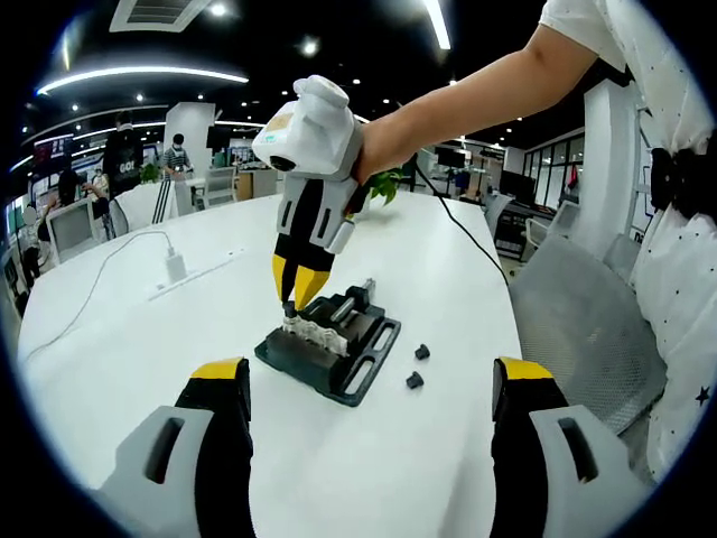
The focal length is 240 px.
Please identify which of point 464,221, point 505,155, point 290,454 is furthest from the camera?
point 505,155

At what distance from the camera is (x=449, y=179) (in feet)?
14.287

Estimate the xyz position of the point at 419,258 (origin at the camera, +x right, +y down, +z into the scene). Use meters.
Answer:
(0.130, -0.008, 0.583)

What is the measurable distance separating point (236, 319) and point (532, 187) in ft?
12.109

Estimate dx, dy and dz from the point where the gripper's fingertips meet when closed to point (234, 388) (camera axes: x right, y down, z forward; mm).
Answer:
(-52, -12, -48)

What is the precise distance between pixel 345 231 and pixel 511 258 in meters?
3.129

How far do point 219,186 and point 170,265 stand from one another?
293.6 centimetres

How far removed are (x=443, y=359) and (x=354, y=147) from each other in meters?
0.258

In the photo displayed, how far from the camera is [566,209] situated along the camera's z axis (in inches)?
64.74

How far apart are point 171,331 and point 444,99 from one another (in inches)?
17.24

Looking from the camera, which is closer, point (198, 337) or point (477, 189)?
point (198, 337)

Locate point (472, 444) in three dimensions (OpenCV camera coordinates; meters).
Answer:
(0.098, 0.172, 0.157)

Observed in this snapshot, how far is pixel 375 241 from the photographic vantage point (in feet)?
2.184

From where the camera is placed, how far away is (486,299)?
0.413m

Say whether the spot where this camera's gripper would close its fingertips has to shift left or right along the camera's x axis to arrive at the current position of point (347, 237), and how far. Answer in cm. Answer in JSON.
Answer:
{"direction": "left", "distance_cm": 2.1}

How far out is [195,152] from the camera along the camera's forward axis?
4.071m

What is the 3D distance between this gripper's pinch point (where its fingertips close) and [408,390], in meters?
0.140

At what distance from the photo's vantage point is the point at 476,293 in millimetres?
439

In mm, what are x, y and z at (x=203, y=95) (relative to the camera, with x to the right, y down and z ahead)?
(-3807, -3839, 3449)

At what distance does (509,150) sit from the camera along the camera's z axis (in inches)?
205.41

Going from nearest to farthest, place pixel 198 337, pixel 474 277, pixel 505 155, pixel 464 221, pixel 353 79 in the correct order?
pixel 198 337 < pixel 474 277 < pixel 464 221 < pixel 353 79 < pixel 505 155

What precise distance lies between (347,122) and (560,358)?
0.369 metres

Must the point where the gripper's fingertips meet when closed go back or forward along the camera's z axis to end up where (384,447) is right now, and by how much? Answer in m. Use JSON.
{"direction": "forward", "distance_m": 0.044}

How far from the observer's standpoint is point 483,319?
353 millimetres

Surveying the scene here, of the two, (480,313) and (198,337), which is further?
(480,313)

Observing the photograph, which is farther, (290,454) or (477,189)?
(477,189)

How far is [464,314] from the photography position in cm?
36.7
